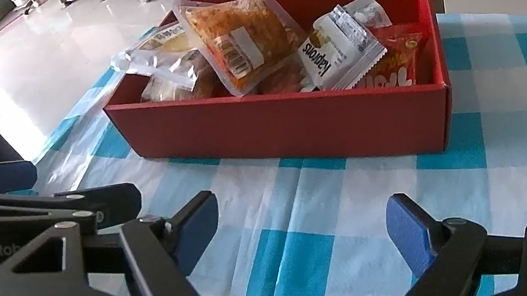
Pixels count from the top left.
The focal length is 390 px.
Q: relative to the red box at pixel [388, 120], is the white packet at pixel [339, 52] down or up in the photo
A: up
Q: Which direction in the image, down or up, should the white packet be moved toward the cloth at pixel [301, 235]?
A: down
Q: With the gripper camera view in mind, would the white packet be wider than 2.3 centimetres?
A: yes
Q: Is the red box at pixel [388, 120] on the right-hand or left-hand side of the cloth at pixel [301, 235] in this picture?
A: right
